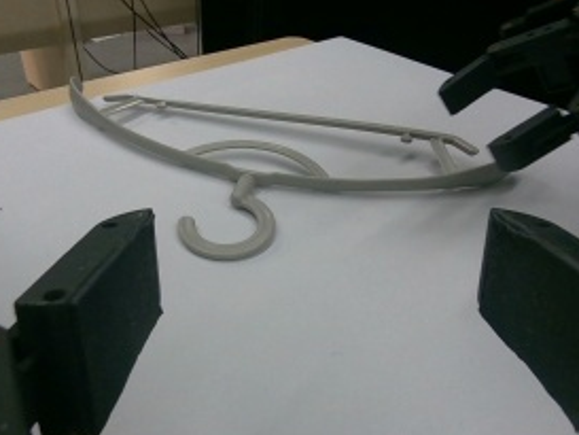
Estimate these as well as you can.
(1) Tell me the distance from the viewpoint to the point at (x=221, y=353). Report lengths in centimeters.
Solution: 23.5 cm.
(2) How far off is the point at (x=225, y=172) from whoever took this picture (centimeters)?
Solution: 35.8 cm.
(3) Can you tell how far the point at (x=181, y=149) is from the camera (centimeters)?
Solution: 39.0 cm.
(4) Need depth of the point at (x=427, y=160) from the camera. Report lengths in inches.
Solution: 16.1 in.
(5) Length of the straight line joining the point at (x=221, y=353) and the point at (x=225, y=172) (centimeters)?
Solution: 16.1 cm.
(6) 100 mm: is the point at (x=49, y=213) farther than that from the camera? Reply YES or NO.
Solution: YES.
